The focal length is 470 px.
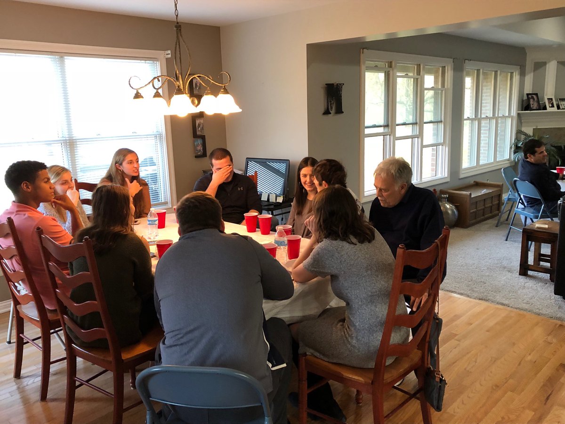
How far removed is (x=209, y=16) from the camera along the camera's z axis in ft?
14.4

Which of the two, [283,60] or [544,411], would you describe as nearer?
[544,411]

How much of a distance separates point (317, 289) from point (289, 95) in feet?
9.15

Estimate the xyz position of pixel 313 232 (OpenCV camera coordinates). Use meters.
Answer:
(0.14, 0.09, 2.10)

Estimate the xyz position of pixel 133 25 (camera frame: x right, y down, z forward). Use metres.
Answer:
(-1.36, -1.70, 4.25)

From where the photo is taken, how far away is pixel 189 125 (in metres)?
4.85

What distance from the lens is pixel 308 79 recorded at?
4.34 metres

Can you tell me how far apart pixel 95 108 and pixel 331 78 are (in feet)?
7.28

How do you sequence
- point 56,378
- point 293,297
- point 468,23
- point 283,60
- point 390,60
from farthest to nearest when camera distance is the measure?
1. point 390,60
2. point 283,60
3. point 468,23
4. point 56,378
5. point 293,297

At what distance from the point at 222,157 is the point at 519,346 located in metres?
2.45

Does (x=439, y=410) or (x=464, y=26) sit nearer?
(x=439, y=410)

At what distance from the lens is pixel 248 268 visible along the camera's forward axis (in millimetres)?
1625

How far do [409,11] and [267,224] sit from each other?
81.3 inches

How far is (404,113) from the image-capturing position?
19.6ft

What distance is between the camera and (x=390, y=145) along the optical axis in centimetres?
575

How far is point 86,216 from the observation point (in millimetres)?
3781

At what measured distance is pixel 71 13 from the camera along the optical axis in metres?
3.87

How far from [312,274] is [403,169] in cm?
91

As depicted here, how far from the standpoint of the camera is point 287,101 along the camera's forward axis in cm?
453

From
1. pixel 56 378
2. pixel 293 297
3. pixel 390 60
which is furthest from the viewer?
pixel 390 60

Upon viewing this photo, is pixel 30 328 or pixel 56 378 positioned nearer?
pixel 56 378

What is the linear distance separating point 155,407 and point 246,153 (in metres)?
3.12

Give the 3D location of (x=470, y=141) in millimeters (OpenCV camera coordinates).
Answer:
(2997, -1129, 7438)
